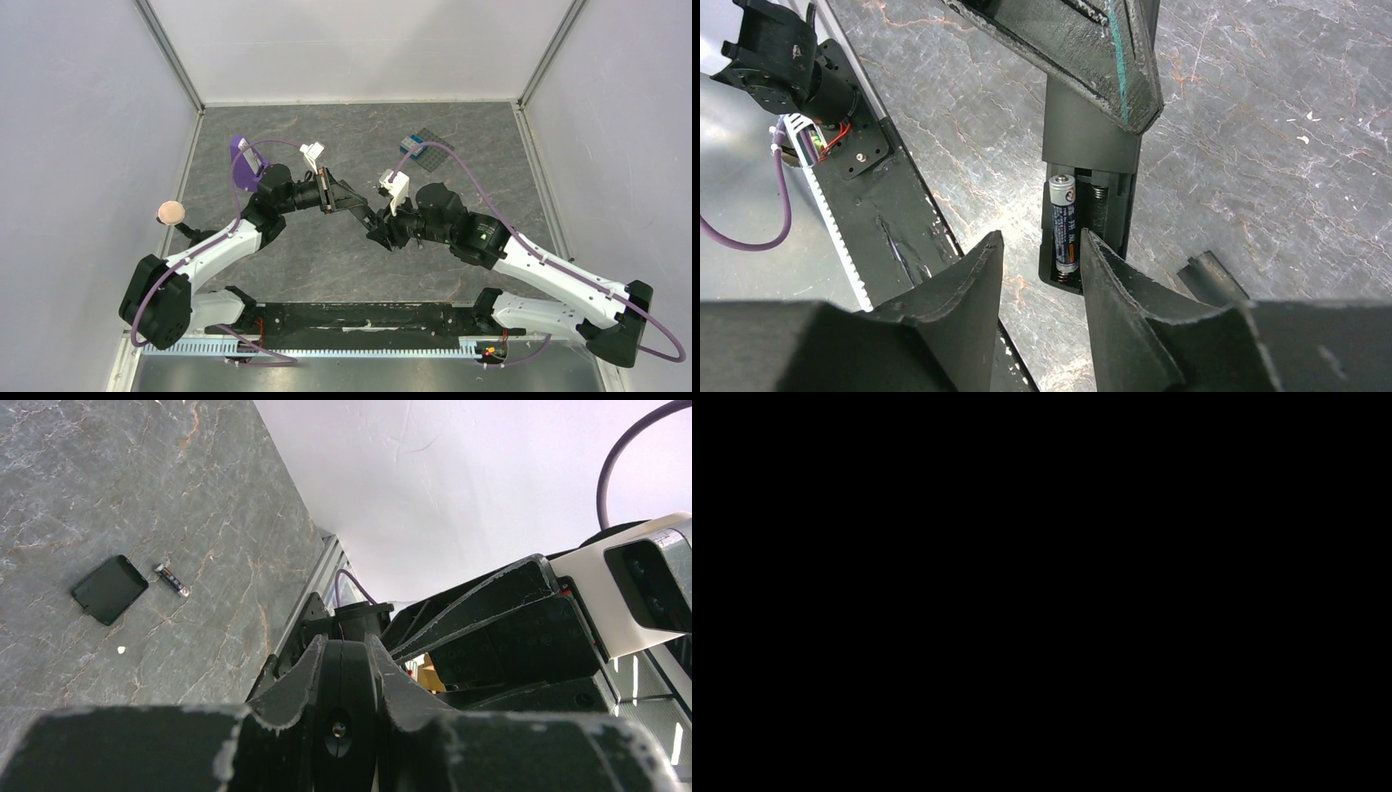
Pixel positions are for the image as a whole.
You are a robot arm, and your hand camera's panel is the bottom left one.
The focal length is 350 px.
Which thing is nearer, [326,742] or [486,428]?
[326,742]

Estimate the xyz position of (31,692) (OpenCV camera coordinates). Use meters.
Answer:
(-0.219, 0.066, 0.237)

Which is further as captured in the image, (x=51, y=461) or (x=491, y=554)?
(x=491, y=554)

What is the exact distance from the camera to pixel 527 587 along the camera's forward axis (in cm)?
17.6

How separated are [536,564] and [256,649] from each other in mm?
375

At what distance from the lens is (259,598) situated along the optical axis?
496 millimetres

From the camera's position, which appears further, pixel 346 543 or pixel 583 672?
pixel 346 543

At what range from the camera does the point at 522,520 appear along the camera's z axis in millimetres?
700

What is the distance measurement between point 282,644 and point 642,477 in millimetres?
684

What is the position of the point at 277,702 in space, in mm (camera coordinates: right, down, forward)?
(-17, 24, 79)

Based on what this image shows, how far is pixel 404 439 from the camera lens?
2.130ft

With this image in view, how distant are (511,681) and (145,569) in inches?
13.09

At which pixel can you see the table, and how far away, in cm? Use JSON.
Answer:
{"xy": [122, 481], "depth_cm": 33.7}

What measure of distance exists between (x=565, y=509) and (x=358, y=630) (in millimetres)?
492

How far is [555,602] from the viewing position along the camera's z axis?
177mm

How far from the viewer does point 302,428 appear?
669mm

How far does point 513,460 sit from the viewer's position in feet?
2.092

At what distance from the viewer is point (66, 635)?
0.868 ft
